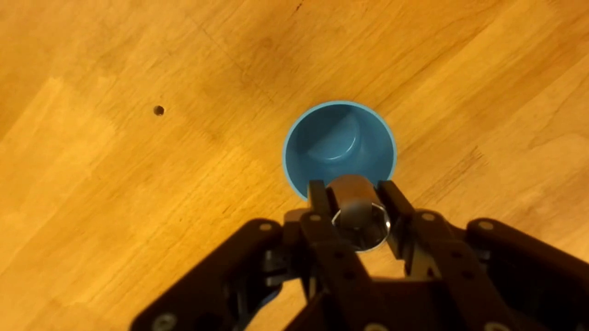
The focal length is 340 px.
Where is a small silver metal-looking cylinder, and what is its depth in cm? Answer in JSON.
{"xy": [360, 221], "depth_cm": 15.1}
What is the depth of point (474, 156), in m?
0.316
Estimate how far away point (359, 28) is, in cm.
28.3
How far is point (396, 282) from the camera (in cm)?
9.5
